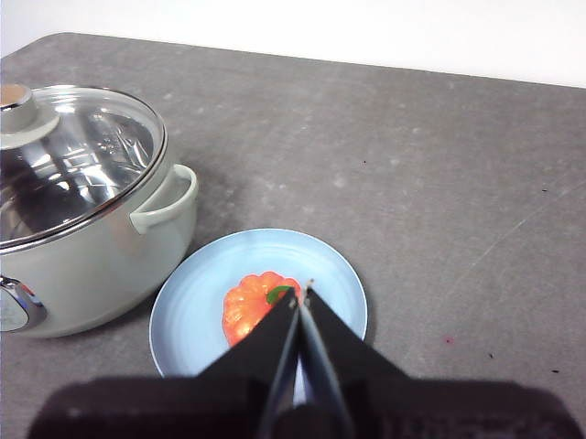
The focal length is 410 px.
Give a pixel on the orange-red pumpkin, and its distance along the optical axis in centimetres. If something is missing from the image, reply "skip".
(248,305), 35 cm
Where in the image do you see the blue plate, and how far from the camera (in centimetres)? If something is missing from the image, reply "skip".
(197,301), 42 cm
